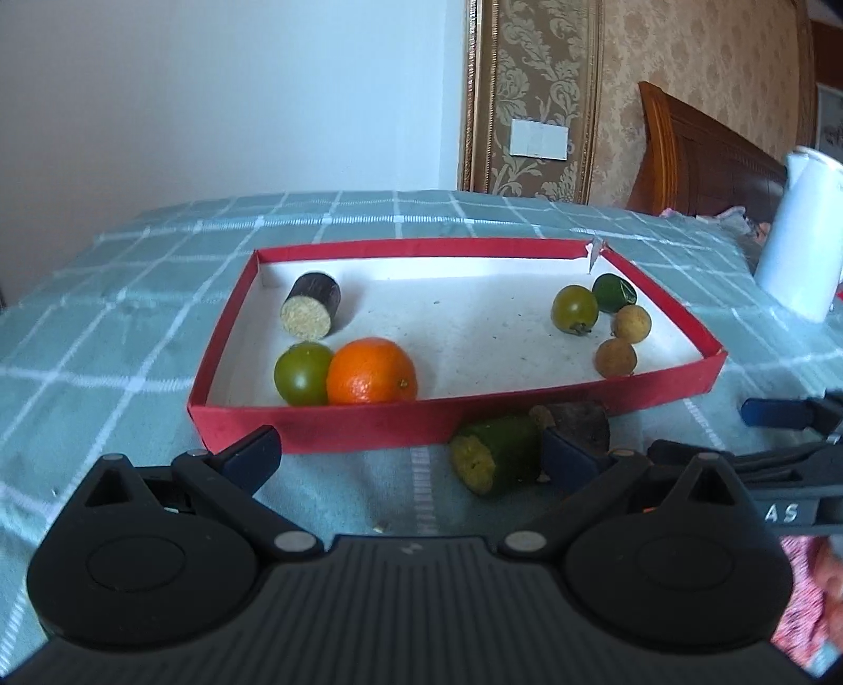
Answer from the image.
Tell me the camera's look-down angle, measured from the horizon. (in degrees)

34 deg

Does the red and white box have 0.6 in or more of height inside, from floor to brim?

yep

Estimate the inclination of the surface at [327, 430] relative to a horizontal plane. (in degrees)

82 deg

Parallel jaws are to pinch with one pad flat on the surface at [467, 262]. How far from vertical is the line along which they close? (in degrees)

66 deg

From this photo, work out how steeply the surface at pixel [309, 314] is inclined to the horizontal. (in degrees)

89 deg

